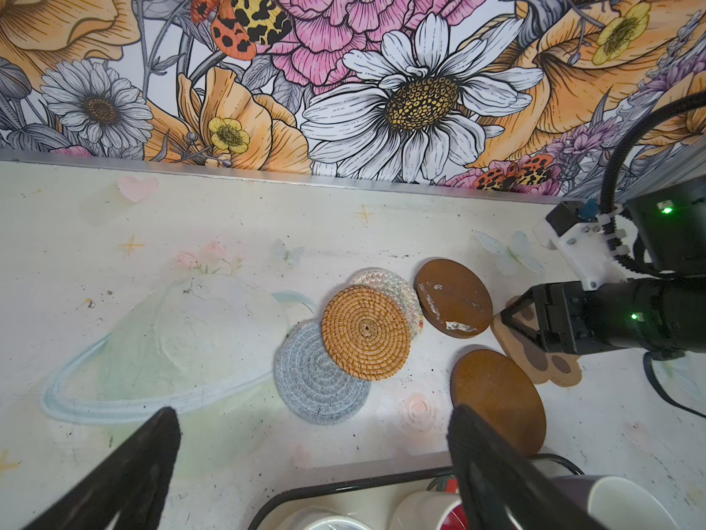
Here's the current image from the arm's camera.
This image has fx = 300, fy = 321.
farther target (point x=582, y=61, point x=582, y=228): point x=582, y=61
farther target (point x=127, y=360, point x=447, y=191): point x=447, y=191
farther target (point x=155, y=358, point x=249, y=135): point x=249, y=135
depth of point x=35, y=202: 32.9 centimetres
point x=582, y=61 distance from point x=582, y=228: 26.3 centimetres
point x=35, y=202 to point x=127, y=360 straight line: 24.7 centimetres
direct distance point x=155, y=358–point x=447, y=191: 53.4 centimetres
